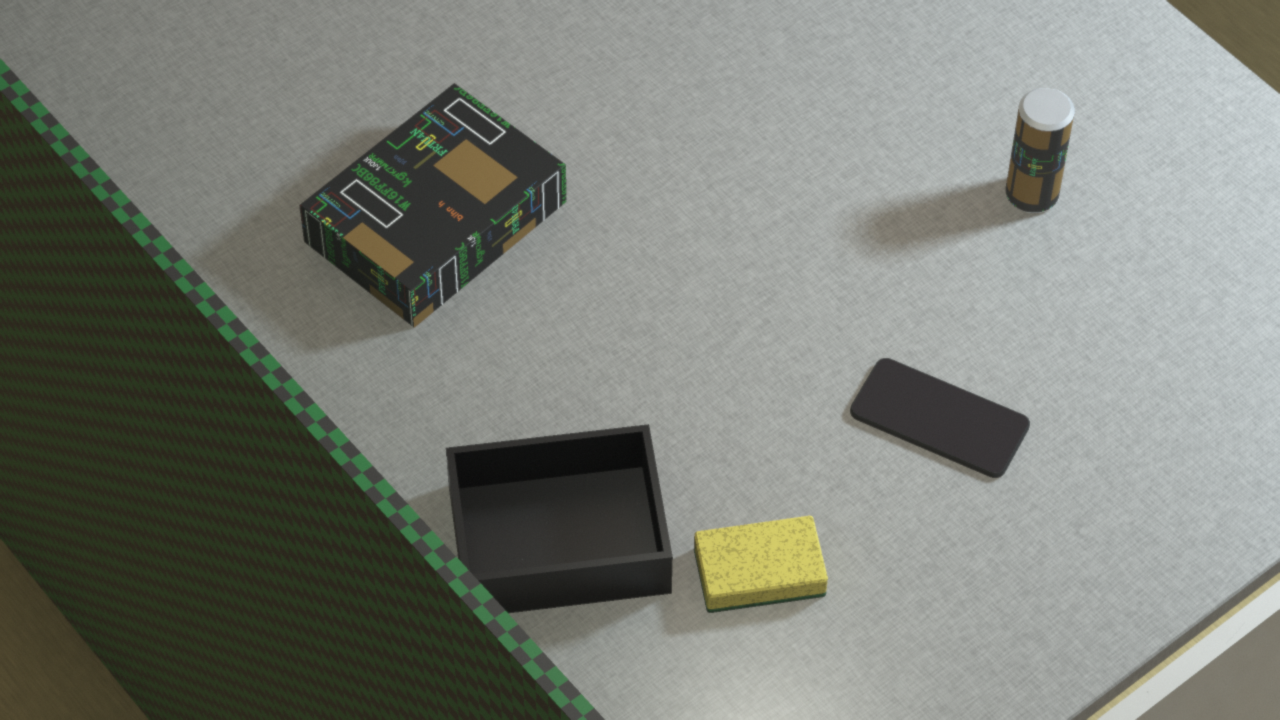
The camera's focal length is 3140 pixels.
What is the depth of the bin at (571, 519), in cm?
282.4
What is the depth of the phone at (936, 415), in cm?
295.1
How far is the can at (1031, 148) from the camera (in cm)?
296.9
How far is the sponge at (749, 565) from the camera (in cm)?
283.4
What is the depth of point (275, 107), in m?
3.15
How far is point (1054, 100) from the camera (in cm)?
298.9
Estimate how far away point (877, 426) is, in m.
2.92
